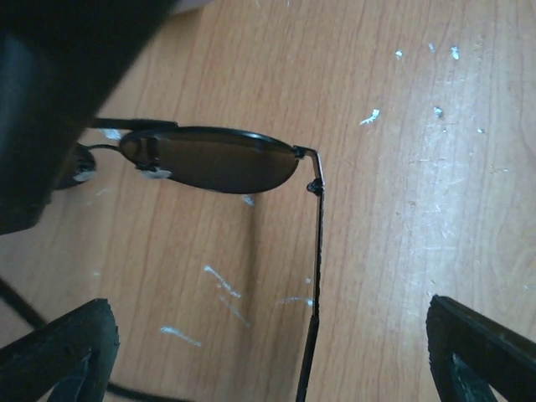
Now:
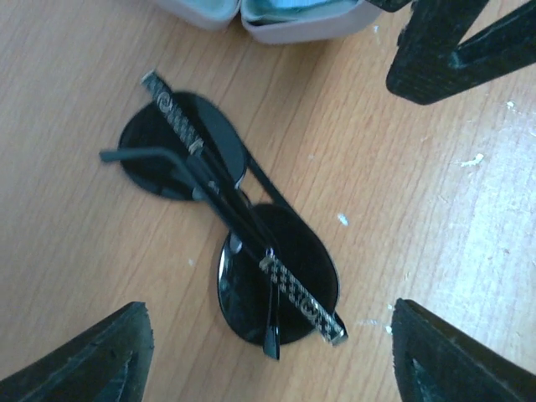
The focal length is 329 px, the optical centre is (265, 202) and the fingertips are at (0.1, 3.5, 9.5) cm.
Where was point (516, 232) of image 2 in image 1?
[419, 183]
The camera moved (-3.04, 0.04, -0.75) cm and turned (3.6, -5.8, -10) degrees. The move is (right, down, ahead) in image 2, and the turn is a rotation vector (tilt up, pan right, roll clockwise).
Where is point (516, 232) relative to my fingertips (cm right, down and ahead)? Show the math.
Match in image 1: (419, 183)
Lens distortion: small
Without the rotation = (419, 183) rotated by (-3.6, 5.8, 10) degrees = (461, 235)
Shift in x = 461 - 516 = -55 px
Pixels from centre = 461 - 265 = 196 px
Depth = (focal length × move right - pixels from centre × move ahead) / shift = (329 × (-3.04) - 196 × (-0.75)) / (-55) = (-1000.16 - (-147)) / (-55) = -853.16 / (-55) = 15.5 cm
Right of the camera ≈ 12.0 cm
Down from the camera ≈ 1.5 cm
Offset = (right, down, depth) - fingertips = (12.0, 1.5, 15.5) - (0.1, 3.5, 9.5) = (11.9, -2.0, 6.0) cm
Between the fingers? no
